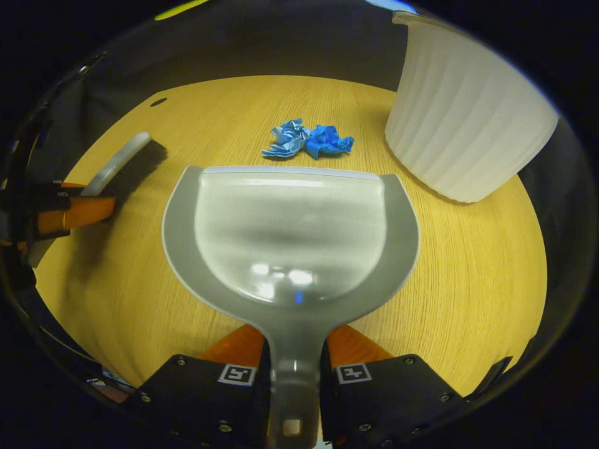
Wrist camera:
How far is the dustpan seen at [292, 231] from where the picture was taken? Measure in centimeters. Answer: 15.1
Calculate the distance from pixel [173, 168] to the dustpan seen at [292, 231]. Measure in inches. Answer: 6.5
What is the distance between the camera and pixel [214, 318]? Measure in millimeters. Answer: 134
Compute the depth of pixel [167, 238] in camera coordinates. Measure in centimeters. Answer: 11.1
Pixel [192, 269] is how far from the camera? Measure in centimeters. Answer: 11.5
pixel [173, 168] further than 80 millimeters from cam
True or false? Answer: True.
